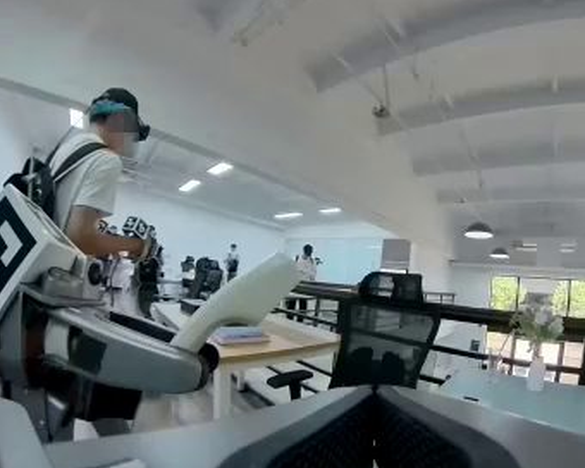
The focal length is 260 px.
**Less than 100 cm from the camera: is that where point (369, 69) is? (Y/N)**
N.

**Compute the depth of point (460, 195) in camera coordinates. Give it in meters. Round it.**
4.93 m.

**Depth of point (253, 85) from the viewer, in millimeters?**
3254 mm.

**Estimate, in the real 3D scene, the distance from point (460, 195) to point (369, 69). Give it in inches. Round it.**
147 in.

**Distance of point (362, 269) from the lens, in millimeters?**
5767 mm.

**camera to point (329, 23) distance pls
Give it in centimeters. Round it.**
241 cm.

